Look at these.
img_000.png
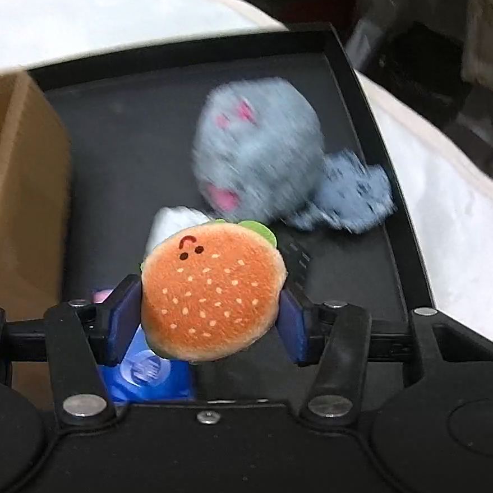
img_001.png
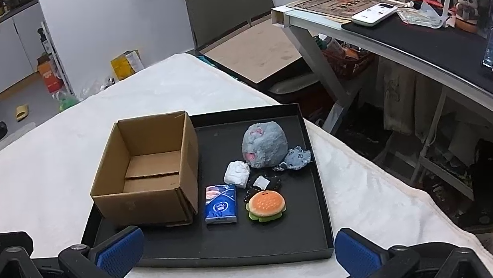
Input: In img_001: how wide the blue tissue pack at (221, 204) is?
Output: 5.1 cm
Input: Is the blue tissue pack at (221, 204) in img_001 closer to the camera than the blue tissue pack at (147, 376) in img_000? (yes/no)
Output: no
